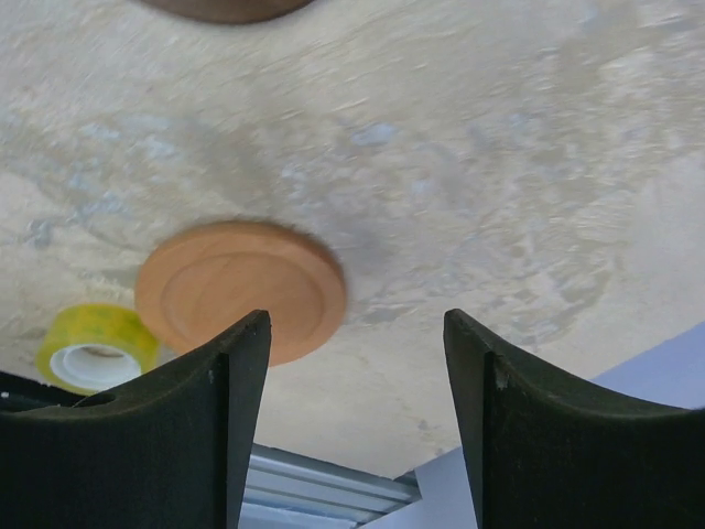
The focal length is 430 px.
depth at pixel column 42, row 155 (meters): 0.14
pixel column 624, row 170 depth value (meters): 0.18
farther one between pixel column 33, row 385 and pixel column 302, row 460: pixel column 302, row 460
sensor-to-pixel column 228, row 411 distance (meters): 0.10
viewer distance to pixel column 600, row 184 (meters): 0.18
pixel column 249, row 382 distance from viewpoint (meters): 0.12
